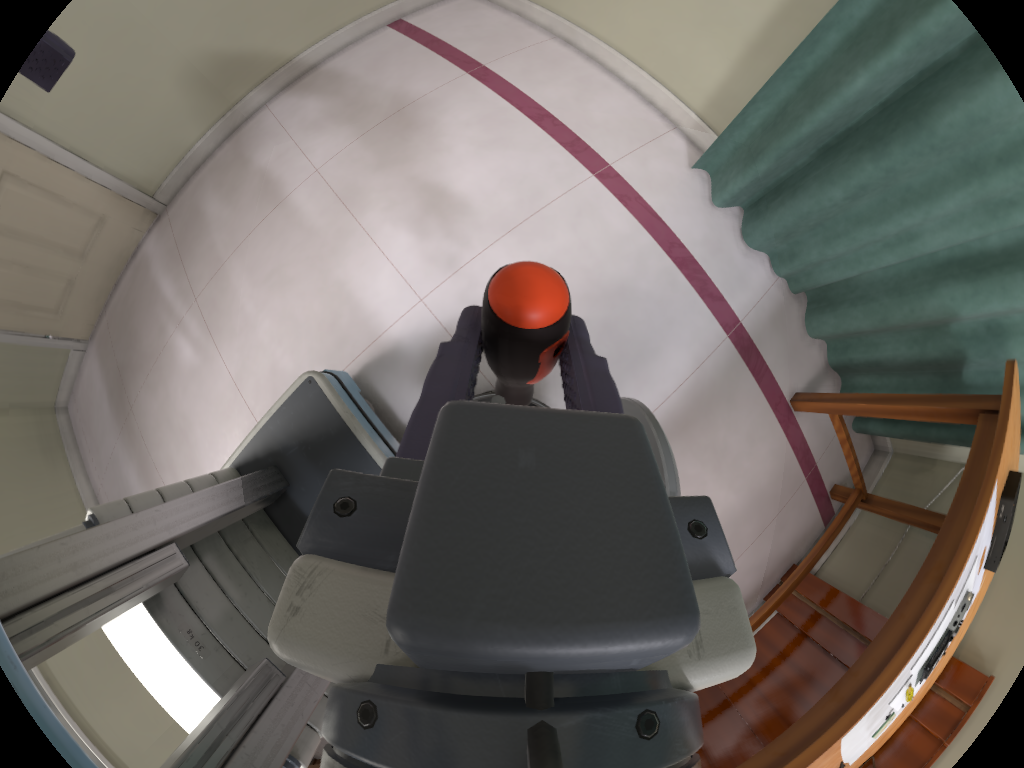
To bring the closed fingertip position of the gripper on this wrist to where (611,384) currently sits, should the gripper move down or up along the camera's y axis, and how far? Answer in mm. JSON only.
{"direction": "down", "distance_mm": 28}

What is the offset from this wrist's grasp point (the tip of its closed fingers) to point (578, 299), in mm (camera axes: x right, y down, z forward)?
(163, -185, 695)

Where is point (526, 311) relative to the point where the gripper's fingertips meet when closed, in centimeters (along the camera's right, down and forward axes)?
(0.0, 0.3, -4.9)

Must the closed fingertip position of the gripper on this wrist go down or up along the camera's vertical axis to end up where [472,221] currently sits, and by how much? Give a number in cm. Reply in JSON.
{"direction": "up", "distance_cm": 40.0}

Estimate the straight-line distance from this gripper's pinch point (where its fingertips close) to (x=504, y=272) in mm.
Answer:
46

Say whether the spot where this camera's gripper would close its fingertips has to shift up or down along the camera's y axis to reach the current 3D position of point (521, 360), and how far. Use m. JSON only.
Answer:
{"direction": "down", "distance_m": 0.018}

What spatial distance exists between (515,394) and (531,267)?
9.2cm

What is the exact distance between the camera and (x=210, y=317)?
832 mm

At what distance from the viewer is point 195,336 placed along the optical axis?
82.9cm

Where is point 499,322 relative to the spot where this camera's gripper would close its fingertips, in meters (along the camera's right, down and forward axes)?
(-0.009, 0.006, -0.044)

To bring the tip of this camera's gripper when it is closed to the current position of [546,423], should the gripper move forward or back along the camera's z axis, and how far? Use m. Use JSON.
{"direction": "back", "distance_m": 0.118}

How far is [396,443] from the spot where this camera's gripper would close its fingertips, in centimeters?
68.1

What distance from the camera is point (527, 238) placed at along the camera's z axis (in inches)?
33.83

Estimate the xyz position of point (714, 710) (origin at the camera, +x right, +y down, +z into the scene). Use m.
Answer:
(0.631, 1.017, 0.623)

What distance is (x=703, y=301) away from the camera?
871 mm

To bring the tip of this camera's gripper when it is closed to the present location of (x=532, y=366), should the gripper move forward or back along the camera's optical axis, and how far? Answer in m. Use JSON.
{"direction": "back", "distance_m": 0.022}

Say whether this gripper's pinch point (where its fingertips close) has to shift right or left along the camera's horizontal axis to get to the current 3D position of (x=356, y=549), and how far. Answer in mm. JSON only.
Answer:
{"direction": "left", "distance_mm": 31}

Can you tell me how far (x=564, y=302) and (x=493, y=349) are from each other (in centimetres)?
3.4

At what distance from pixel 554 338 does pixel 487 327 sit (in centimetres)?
2.5

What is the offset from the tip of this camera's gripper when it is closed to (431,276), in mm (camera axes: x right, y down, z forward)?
(-210, -246, 686)
